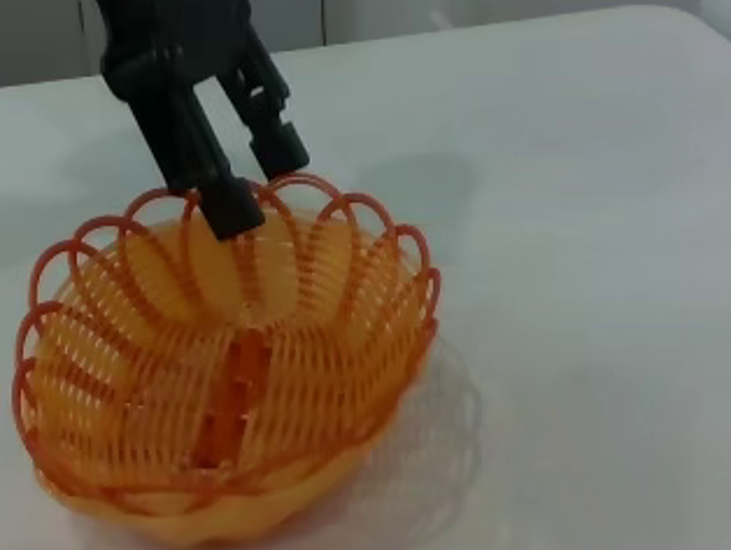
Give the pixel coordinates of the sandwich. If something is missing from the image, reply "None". None
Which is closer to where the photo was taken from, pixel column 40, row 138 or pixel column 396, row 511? pixel column 396, row 511
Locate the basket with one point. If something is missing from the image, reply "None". column 224, row 374
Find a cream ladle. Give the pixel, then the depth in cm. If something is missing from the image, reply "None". None
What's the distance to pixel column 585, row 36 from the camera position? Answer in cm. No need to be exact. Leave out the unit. 82
